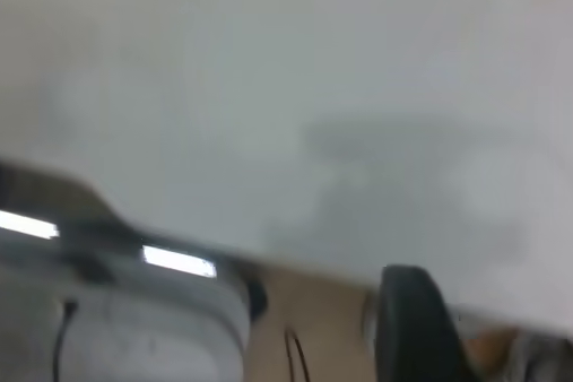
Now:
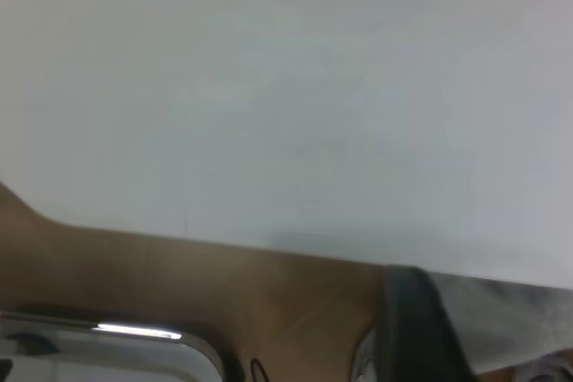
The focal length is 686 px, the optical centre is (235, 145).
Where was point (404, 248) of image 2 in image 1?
hidden
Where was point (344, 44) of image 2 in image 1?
[398, 111]
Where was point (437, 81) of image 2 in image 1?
[477, 153]
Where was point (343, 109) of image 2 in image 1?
[389, 168]
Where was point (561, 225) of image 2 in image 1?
[566, 290]
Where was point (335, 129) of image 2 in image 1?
[380, 185]
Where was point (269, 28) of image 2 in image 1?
[333, 90]
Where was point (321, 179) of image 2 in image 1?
[363, 226]
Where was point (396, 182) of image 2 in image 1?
[427, 237]
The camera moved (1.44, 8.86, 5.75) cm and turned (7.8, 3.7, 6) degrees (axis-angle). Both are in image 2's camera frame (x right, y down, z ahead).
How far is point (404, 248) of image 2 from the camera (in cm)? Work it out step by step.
Match in image 1: hidden, so can't triangulate
Estimated depth: about 38.6 cm
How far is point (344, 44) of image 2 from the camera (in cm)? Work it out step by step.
Match in image 1: (398, 111)
Lens distortion: small
Corrected for the turn = (398, 111) rotated by (-7.8, -3.7, -6) degrees = (352, 190)
Shift in y = 190 - 44 = 146 px
Pixels from centre = 190 - 145 = 45 px
Depth = (focal length * move down - pixels from centre * move ahead) / shift = (686 * 8.86 - 45 * 5.75) / 146 = (6077.96 - 258.75) / 146 = 5819.21 / 146 = 39.9 cm
